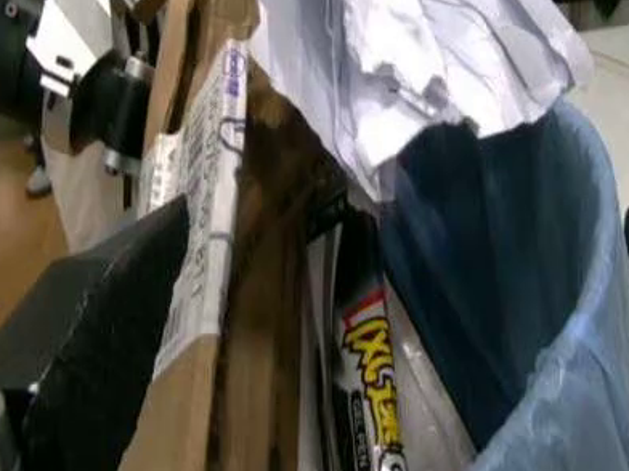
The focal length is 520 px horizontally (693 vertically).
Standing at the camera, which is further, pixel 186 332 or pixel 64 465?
pixel 186 332

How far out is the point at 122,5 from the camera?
0.236 m

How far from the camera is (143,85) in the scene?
0.235 metres

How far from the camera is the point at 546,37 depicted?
0.525 feet

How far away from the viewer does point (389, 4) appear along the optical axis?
0.126 meters

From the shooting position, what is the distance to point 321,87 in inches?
5.09

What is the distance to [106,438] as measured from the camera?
0.090m

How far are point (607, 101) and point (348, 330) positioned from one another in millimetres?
579

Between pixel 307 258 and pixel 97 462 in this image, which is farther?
pixel 307 258

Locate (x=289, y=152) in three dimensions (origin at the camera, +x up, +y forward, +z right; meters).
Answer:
(0.022, 0.183, -0.008)

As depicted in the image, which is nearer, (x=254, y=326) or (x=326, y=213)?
(x=254, y=326)

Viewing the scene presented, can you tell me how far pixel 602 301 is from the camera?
3.86 inches

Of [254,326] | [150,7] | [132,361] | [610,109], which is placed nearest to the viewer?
[132,361]

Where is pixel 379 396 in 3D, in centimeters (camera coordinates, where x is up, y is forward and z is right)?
(-4.3, 18.6, 2.4)

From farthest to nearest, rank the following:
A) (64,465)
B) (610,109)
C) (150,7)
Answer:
(610,109) → (150,7) → (64,465)

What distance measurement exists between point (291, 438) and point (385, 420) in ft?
0.113

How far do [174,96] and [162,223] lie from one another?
0.099 meters

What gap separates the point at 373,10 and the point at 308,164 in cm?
7.1

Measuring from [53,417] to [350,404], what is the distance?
127 mm

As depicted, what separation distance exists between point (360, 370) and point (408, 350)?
0.098ft

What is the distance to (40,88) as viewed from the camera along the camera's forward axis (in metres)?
0.236

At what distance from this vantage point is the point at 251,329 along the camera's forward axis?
174mm

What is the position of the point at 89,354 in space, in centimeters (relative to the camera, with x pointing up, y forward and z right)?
(-1.4, 8.5, -3.5)
